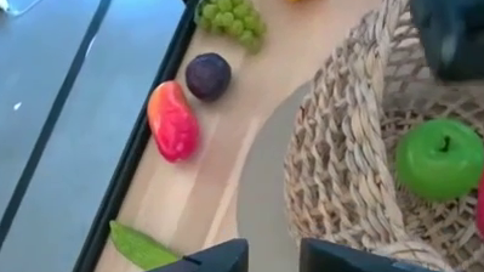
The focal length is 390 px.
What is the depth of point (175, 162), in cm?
52.5
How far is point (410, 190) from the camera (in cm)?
39.3
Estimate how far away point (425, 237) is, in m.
0.399
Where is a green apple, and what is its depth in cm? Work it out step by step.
Pixel: (439, 158)
Opposite edges: (441, 118), (441, 199)
Span in the image = 199 − 118 = 81 px
Actual span ≈ 7.6 cm
Distance = focal length × actual span ÷ span in the image = 390 × 7.6 ÷ 81 = 36.6 cm
